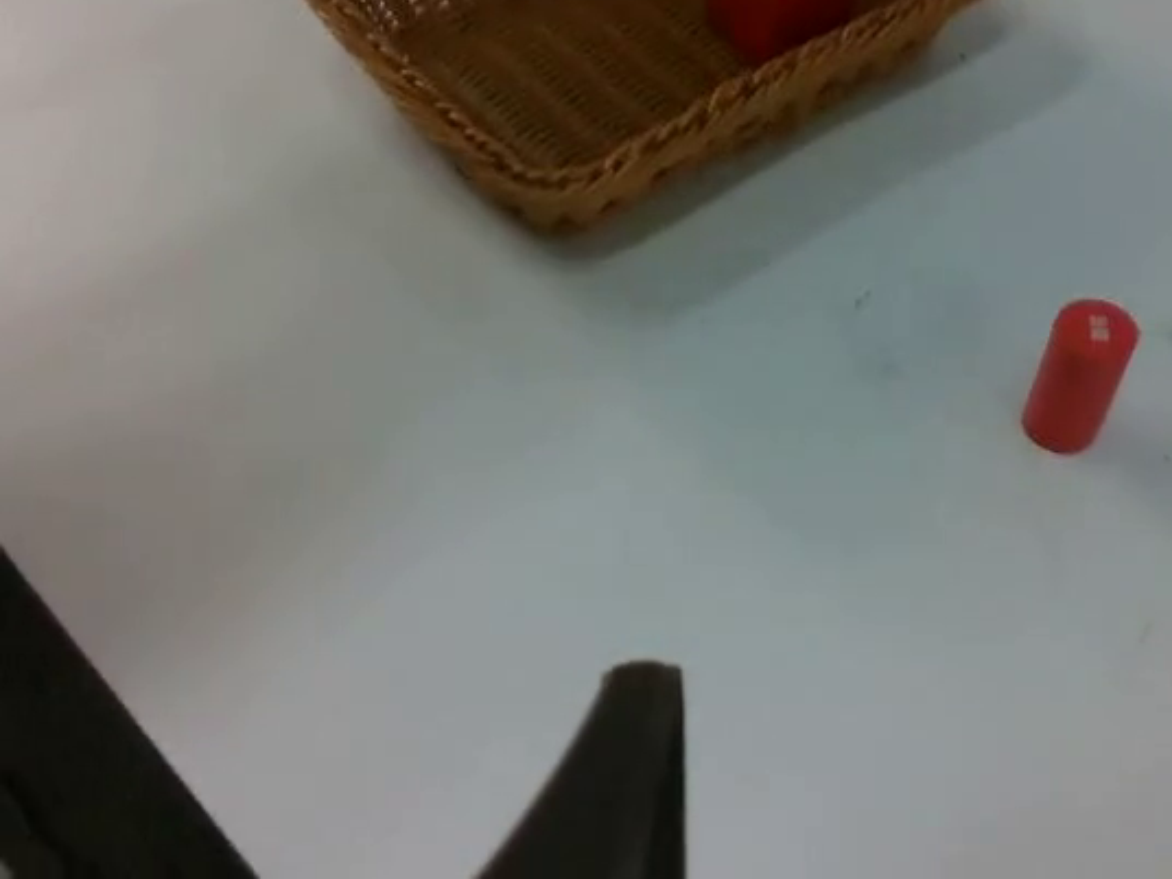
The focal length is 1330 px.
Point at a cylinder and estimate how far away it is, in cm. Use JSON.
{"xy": [1096, 333], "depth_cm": 47.2}
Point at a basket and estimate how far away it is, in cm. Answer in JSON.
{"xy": [521, 9], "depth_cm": 65.1}
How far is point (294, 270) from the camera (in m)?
0.56
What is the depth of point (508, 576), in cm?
47.2
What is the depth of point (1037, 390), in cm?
49.9
